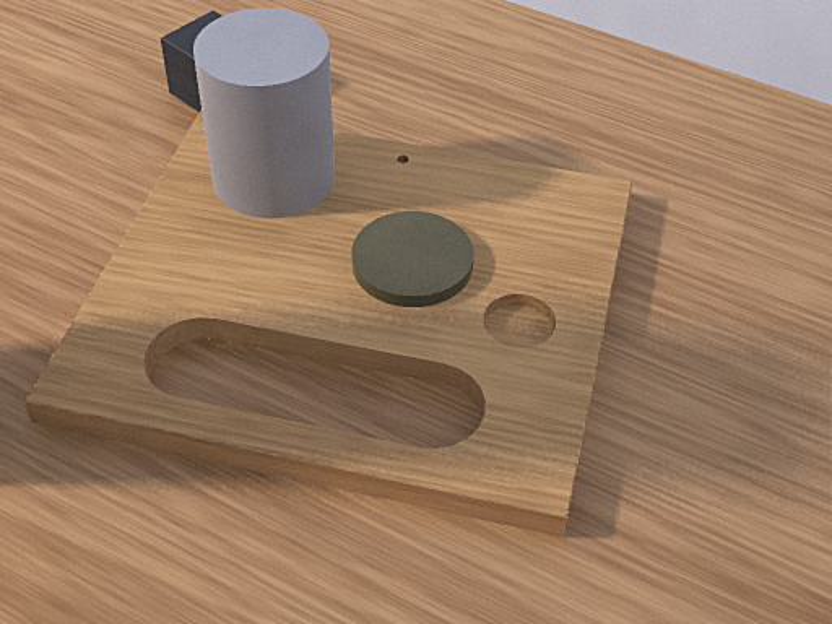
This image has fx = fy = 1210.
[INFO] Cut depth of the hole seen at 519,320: 0.3 inches
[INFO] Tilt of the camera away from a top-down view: 43°
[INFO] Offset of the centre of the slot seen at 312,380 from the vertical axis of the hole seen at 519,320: 3.4 inches
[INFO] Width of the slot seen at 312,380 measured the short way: 1.6 inches
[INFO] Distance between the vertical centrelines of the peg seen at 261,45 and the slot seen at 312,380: 4.7 inches
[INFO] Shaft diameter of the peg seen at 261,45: 2.1 inches
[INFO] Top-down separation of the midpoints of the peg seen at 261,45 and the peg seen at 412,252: 3.2 inches
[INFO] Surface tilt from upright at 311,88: 0°
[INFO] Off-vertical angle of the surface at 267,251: 90°
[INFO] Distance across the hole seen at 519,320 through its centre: 1.1 inches
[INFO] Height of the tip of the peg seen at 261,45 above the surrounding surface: 2.7 inches
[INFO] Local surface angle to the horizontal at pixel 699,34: 90°
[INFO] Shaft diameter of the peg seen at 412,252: 2.0 inches
